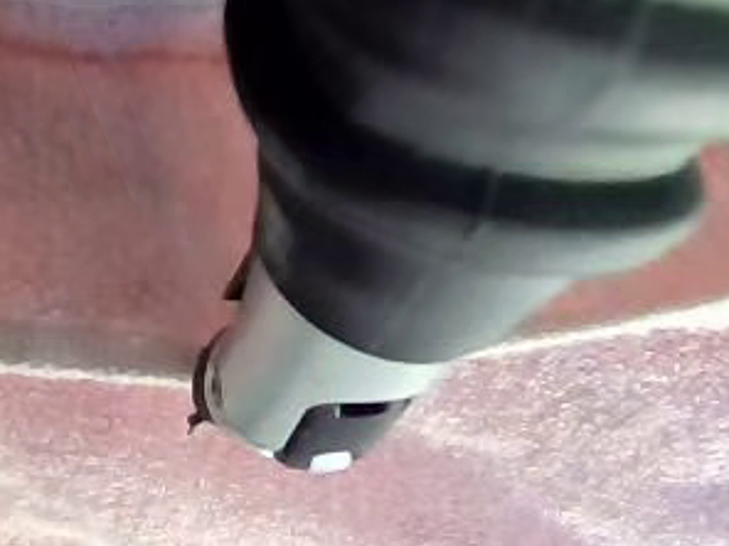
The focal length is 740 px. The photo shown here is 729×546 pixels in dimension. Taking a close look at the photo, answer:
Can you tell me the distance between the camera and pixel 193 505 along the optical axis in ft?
0.63

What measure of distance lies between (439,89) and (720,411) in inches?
5.47

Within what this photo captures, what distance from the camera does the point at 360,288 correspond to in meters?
0.09

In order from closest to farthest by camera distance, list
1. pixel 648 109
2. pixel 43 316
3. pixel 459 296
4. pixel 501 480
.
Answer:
pixel 648 109, pixel 459 296, pixel 43 316, pixel 501 480

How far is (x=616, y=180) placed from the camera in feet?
0.23

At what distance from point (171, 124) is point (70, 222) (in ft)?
0.09

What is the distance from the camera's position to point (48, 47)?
0.440 ft

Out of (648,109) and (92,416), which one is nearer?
(648,109)

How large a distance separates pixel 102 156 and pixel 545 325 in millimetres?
90

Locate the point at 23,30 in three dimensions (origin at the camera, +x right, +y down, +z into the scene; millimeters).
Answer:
(-66, -47, 133)

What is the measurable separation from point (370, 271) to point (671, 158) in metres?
0.03

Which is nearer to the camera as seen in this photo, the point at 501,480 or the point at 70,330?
the point at 70,330

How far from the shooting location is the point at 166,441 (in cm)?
17.9

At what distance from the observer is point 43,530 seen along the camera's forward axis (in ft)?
0.65

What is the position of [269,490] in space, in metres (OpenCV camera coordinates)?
(-0.024, 0.054, 0.193)

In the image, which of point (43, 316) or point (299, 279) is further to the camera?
point (43, 316)

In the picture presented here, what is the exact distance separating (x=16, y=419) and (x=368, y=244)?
130mm

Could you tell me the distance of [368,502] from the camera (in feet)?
0.65

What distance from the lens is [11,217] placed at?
13.9 centimetres

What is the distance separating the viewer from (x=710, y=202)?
5.87 inches

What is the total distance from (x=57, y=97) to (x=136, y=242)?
1.29 inches

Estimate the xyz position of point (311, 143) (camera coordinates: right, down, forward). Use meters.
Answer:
(-0.005, -0.013, 0.072)

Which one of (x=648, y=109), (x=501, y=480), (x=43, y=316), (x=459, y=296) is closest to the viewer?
(x=648, y=109)
